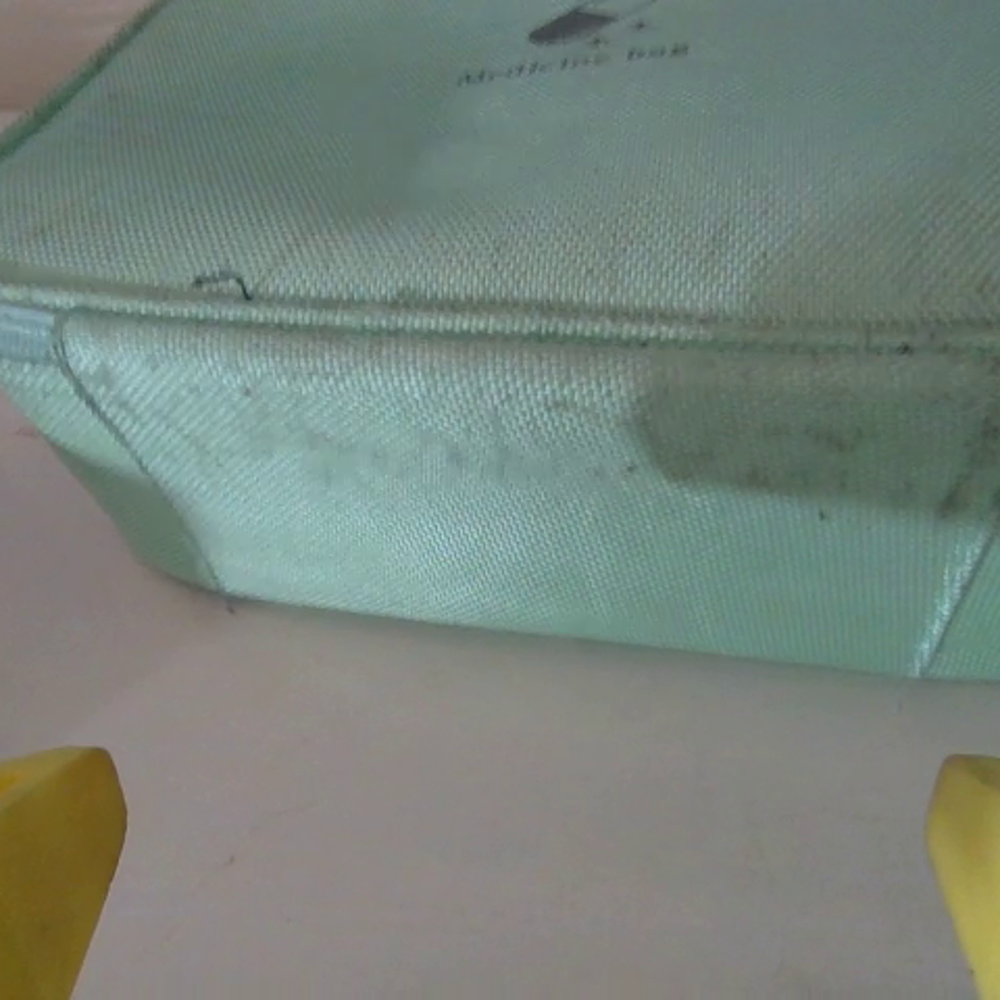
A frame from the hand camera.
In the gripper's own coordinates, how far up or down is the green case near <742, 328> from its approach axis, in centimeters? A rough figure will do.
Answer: Up: 4 centimeters
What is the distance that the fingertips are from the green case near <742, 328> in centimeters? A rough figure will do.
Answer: Around 7 centimeters
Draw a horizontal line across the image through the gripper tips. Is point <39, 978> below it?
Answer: Yes
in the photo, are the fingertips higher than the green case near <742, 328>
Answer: No
